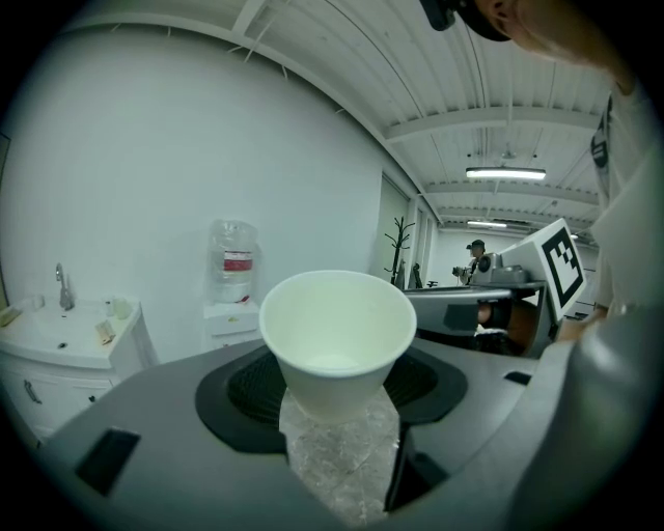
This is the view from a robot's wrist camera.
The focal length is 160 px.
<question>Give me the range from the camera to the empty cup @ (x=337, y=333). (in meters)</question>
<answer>0.087 m, roughly.</answer>
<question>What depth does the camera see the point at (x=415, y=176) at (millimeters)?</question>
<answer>Roughly 2280 mm.</answer>
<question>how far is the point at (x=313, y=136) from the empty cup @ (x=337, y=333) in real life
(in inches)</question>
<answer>Estimated: 61.3 in.</answer>
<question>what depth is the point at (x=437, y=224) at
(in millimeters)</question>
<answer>The camera is 3981 mm from the point at (x=437, y=224).</answer>
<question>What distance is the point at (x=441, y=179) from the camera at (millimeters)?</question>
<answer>Roughly 2385 mm.</answer>
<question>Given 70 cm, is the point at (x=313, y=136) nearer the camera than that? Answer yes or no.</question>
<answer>no</answer>
